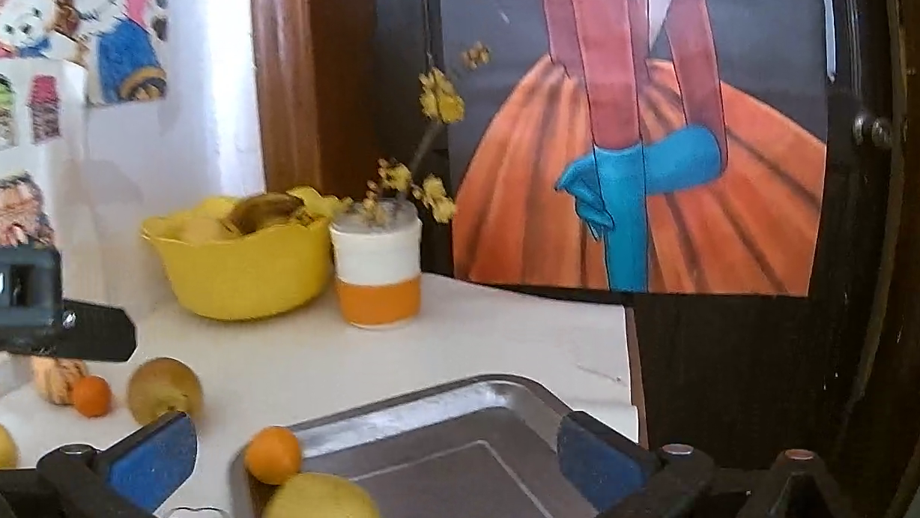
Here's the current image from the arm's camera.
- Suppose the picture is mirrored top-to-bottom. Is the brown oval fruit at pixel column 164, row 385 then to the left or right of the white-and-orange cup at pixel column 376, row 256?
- left
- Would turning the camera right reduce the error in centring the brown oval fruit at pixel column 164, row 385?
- no
